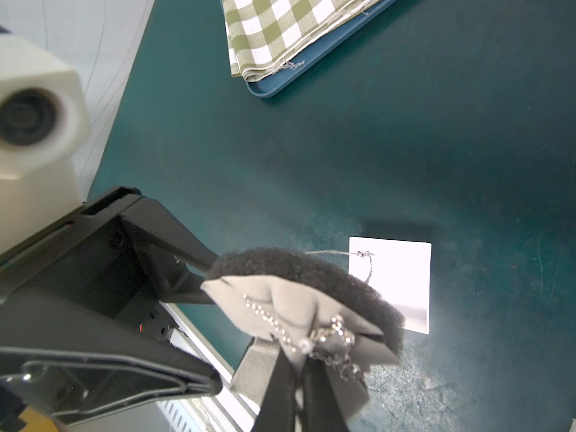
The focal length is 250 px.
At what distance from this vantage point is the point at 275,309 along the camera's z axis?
83 millimetres

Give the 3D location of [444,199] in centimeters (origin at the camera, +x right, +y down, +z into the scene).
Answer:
(15.0, -1.5, 23.3)

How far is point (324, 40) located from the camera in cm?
30.6

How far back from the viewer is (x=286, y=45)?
32.4 centimetres

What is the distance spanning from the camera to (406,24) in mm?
266

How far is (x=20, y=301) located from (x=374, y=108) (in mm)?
301

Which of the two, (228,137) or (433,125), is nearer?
(433,125)

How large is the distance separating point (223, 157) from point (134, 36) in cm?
38.0

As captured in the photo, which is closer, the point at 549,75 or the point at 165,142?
the point at 549,75

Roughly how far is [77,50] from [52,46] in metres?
0.034

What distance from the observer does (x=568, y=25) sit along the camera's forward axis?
0.201 meters

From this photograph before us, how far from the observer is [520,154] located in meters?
0.209

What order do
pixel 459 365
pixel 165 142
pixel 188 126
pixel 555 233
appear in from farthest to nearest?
pixel 165 142 → pixel 188 126 → pixel 459 365 → pixel 555 233

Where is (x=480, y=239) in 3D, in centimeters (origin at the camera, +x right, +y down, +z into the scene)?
(17.2, 2.0, 21.7)

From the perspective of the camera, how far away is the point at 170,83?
0.464 metres

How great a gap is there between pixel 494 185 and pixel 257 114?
28.9 centimetres

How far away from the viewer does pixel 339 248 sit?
0.278 meters
